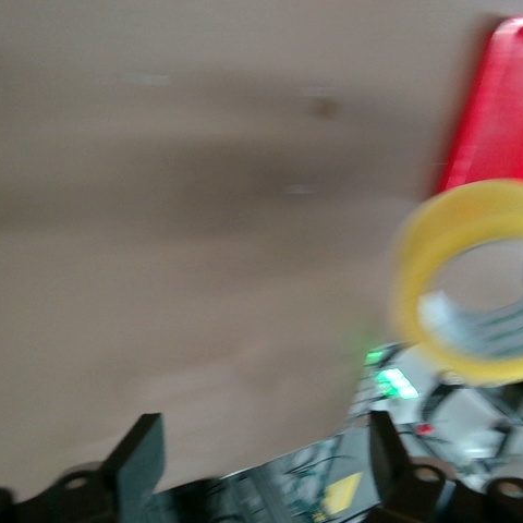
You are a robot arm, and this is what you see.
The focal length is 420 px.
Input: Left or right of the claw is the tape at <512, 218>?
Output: right
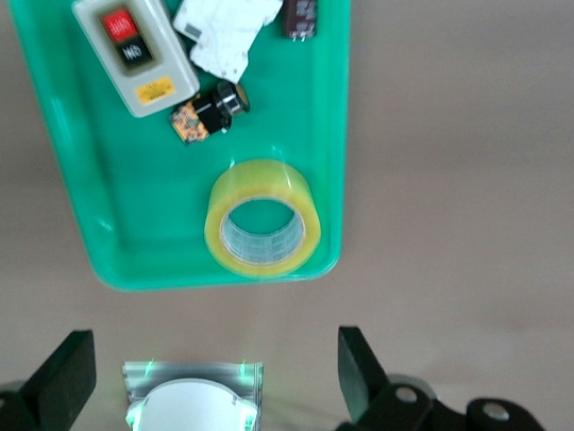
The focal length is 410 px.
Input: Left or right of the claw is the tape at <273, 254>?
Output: right
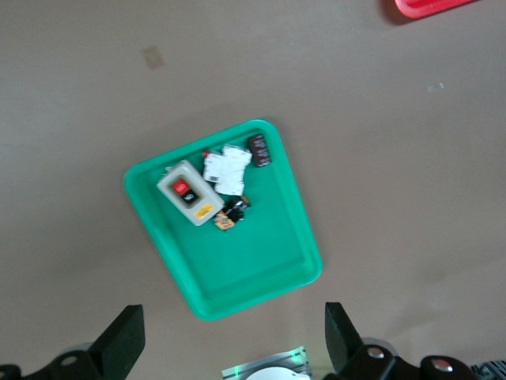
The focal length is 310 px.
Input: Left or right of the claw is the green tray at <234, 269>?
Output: left
